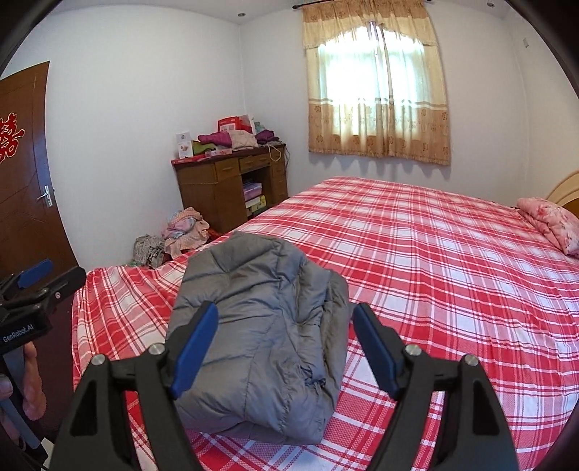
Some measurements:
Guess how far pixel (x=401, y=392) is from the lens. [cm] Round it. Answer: Approx. 6 cm
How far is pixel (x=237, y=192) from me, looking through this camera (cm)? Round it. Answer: Approx. 196 cm
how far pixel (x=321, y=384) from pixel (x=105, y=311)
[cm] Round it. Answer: Approx. 50 cm
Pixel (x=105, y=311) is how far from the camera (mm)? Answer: Approx. 388 mm
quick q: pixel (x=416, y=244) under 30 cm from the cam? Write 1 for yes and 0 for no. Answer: 0
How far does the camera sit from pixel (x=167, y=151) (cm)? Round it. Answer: Approx. 180 cm
